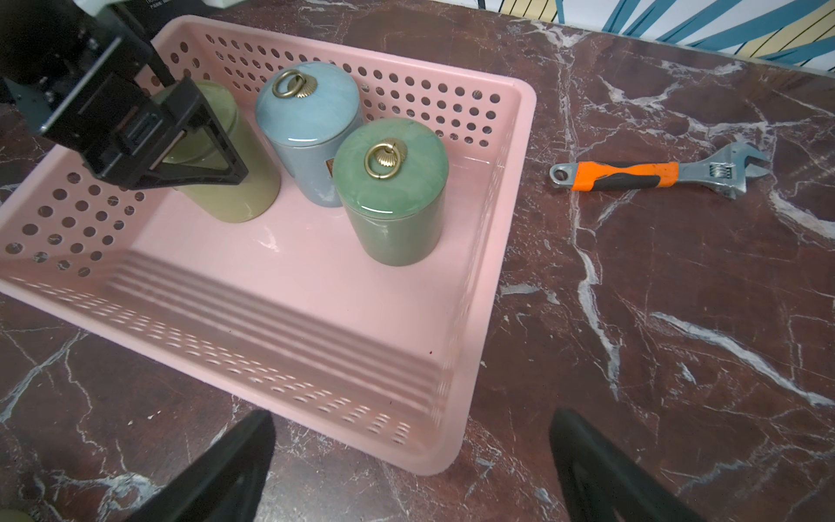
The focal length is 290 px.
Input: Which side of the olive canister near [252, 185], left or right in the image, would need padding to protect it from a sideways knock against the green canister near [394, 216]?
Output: right
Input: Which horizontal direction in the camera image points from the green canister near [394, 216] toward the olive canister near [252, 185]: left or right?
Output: left
